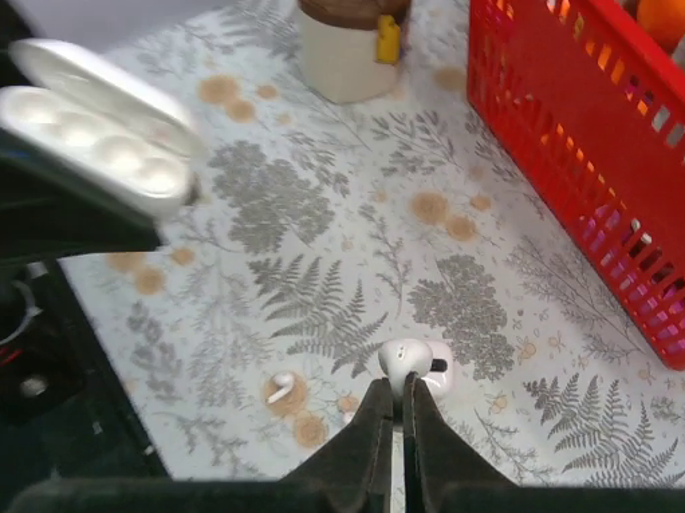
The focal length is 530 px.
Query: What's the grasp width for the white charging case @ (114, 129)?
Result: 0.039 m.
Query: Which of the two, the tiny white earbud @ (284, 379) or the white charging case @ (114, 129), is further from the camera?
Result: The tiny white earbud.
